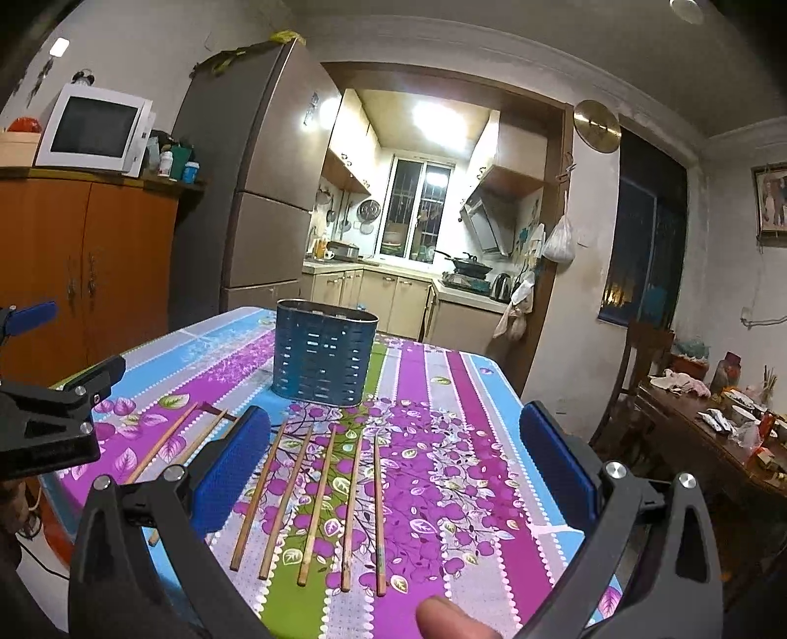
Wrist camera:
In the camera's frame, what displacement brings the tall grey refrigerator located at (252, 114) to where the blue perforated metal utensil holder located at (323, 342) is? Give left/right, up/down and forward/back. Answer in millimetres.
Right by 437 millimetres, down by 819 millimetres, back by 414 millimetres
If the gripper fingers can only open to 60 millimetres, is the blue perforated metal utensil holder located at (323, 342) too wide to fit between them?
Yes
